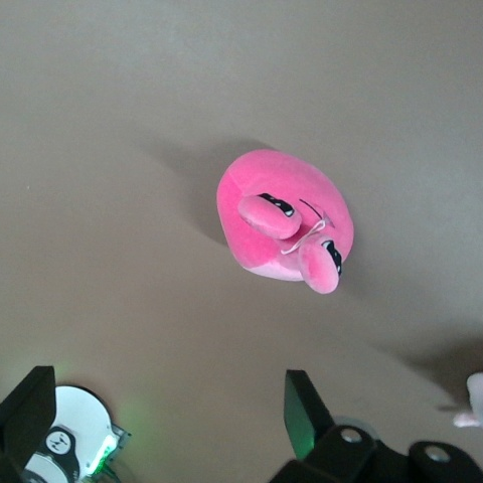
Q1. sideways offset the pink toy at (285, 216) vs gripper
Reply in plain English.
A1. The side-to-side move that centers the gripper on the pink toy at (285, 216) is 9.5 centimeters right.

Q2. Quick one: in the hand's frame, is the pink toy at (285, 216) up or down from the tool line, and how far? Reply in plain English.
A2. In the wrist view, the vertical jog that puts the tool tip in line with the pink toy at (285, 216) is 7.1 centimeters up.

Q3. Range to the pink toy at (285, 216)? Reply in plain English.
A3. In camera coordinates, the pink toy at (285, 216) has a depth of 36.9 centimeters.

